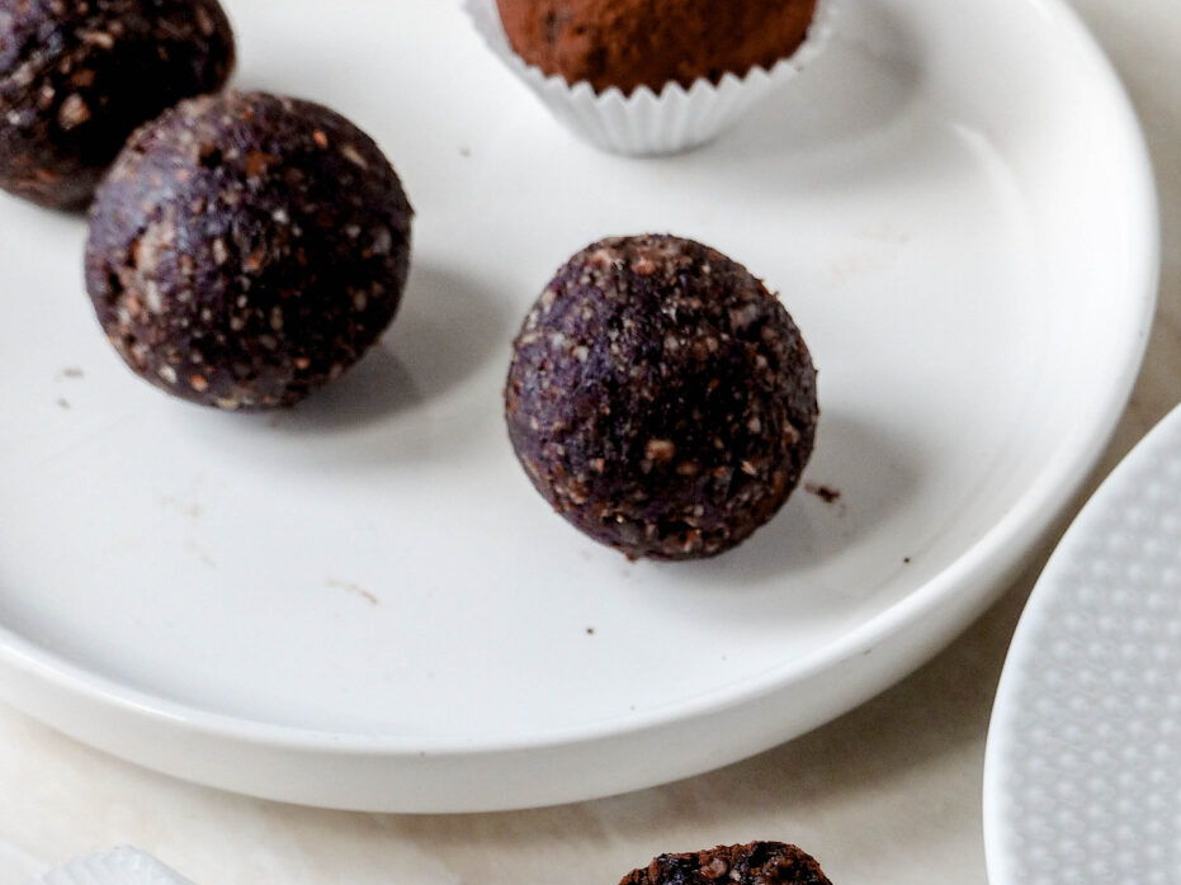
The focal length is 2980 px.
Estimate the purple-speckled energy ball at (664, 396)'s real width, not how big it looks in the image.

3.4 cm

